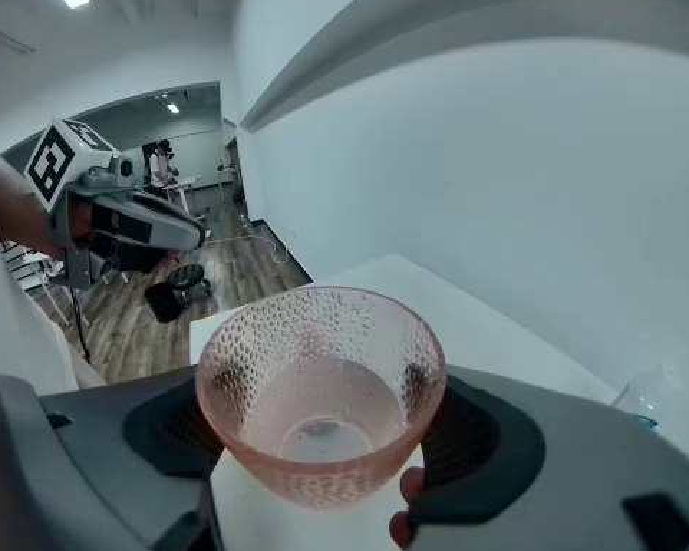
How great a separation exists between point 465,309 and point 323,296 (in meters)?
0.474

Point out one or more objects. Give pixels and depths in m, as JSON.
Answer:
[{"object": "cup", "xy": [317, 389], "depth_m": 0.094}]

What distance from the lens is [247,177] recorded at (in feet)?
9.242

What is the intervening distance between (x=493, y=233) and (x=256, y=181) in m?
3.178

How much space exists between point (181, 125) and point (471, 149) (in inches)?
209.55

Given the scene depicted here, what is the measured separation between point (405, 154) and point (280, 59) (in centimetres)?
85.5

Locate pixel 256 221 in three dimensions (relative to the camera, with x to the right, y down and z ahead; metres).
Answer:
(-1.392, -0.846, 3.199)

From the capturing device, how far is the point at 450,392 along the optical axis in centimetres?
6.2

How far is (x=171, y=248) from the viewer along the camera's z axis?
152 mm

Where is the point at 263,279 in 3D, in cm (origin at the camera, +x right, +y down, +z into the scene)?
(-76.8, 4.0, 197.9)

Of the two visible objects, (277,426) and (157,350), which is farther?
(157,350)

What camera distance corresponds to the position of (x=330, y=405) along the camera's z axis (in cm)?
9.2

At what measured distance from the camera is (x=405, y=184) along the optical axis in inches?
25.23

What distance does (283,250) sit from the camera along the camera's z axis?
2474 mm

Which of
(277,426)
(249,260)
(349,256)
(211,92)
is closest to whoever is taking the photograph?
(277,426)

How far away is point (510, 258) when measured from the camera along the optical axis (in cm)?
43.2

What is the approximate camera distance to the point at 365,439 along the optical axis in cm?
8.2

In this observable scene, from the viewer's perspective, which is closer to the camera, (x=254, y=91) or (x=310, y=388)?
(x=310, y=388)
